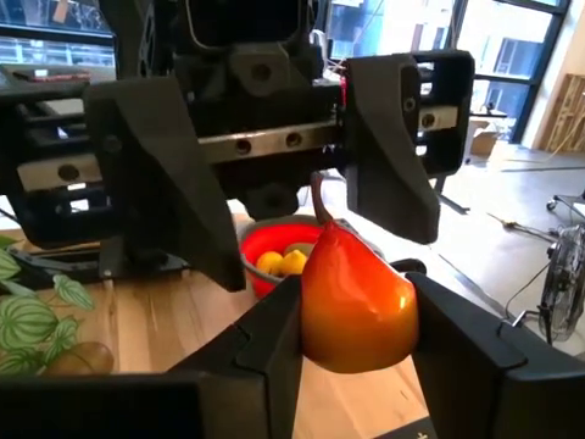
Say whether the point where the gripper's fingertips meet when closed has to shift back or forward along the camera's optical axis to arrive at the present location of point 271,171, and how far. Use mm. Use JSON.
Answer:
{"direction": "forward", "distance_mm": 65}

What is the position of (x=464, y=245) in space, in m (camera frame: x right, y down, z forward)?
(1.225, 0.186, 2.713)

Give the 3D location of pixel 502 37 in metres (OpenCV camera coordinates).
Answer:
(2.469, -2.141, 4.428)

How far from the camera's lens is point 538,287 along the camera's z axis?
2.321 m

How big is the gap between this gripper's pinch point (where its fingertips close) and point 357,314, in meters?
0.023

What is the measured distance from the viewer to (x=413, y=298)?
0.089 metres

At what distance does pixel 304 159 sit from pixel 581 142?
632.0 centimetres

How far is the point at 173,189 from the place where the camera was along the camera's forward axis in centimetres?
10.9

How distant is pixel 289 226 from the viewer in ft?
2.234

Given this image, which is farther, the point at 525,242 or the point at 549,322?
the point at 525,242

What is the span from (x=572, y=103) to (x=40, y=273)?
5.995m

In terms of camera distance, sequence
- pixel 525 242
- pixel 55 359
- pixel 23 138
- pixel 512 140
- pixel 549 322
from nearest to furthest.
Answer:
pixel 23 138
pixel 55 359
pixel 549 322
pixel 525 242
pixel 512 140

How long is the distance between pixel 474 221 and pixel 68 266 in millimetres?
3098

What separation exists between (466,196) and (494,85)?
214.1cm

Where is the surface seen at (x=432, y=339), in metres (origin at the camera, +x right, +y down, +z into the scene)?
(0.029, 0.025, 0.081)

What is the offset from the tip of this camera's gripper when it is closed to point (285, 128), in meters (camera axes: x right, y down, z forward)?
(-0.021, -0.055, 0.054)

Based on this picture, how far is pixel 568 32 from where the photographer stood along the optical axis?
4.400 metres

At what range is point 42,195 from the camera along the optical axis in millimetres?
153

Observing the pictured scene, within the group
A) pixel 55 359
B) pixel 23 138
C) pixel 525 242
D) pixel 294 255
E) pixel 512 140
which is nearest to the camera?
pixel 23 138

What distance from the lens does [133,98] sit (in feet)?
0.411

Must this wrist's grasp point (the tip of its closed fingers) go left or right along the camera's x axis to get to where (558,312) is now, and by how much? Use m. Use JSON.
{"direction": "right", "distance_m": 1.178}

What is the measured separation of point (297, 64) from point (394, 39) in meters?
4.374

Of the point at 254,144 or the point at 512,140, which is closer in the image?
the point at 254,144

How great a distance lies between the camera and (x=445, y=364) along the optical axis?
2.94 inches

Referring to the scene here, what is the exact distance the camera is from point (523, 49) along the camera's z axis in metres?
4.547

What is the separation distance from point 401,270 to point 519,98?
5.341m

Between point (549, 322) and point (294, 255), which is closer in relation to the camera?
point (294, 255)
